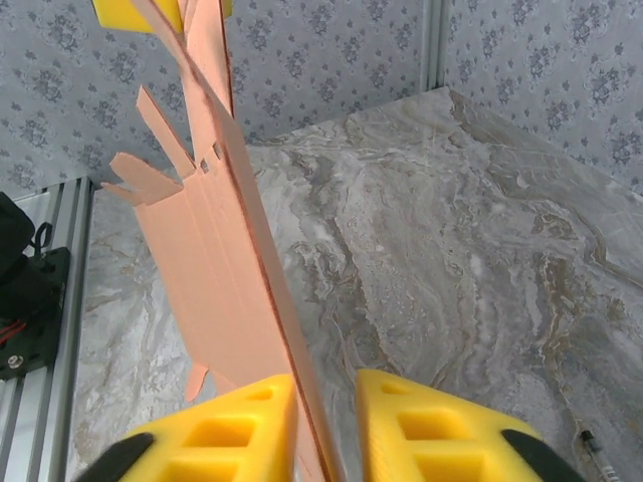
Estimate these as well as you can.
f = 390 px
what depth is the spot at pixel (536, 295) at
41.2 cm

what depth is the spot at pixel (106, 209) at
63.0 cm

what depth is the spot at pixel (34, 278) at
45.6 cm

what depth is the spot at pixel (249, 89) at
73.6 cm

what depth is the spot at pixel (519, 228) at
48.6 cm

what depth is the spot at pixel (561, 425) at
31.8 cm

